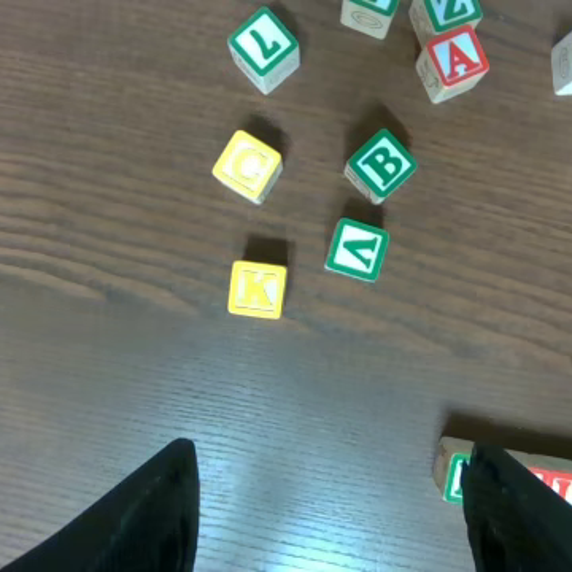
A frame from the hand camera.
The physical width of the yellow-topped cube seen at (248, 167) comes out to 3 cm.
